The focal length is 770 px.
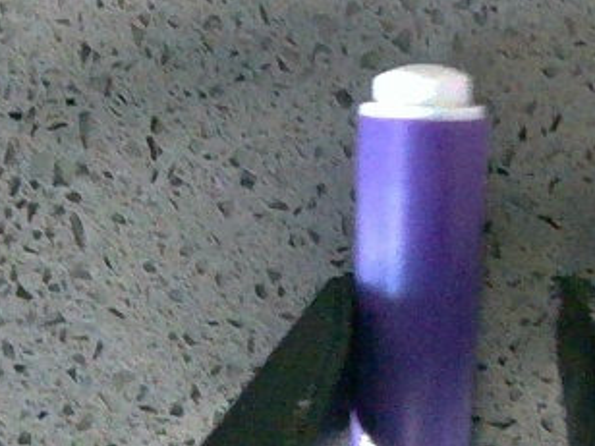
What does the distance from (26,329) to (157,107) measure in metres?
0.037

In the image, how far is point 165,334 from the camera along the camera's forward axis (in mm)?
110

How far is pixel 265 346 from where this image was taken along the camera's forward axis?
10.8cm

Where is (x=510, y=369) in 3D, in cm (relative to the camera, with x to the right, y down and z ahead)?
(2.9, 2.0, 10.4)

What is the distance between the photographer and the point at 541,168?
0.098 meters

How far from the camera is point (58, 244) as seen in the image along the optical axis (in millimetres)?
110

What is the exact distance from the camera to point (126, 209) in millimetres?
108

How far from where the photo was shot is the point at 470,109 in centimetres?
8.9

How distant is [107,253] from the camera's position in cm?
10.9

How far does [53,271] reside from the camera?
111 mm

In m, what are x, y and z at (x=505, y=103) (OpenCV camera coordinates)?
(0.027, -0.016, 0.097)

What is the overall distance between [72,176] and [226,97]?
0.024 metres

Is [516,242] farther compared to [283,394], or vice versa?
[516,242]

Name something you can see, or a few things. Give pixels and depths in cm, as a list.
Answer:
- barrel (418, 309): 9.1 cm

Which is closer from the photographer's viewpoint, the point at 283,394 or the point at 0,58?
the point at 283,394

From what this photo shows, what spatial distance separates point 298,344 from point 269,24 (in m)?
0.041

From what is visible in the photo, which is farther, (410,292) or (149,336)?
(149,336)

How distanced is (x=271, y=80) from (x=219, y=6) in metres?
0.012
